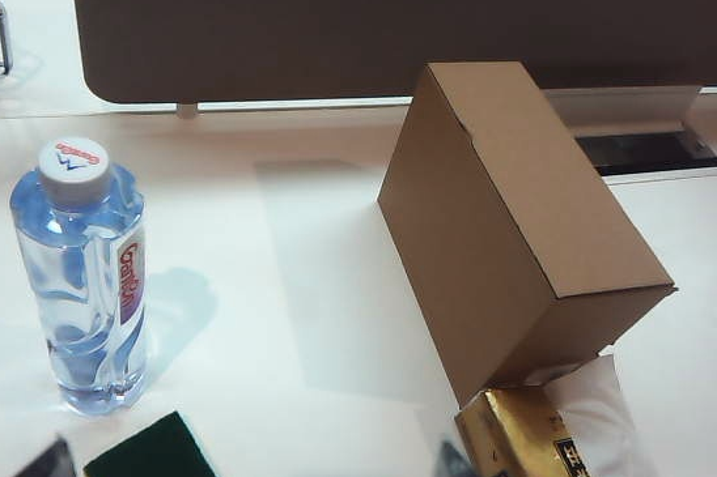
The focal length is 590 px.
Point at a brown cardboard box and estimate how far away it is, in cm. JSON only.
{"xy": [531, 269], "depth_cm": 38.0}
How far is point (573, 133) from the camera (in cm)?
78.4
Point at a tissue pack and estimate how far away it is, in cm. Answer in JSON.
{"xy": [517, 439], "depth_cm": 42.1}
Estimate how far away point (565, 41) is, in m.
0.715
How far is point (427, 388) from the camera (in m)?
0.498
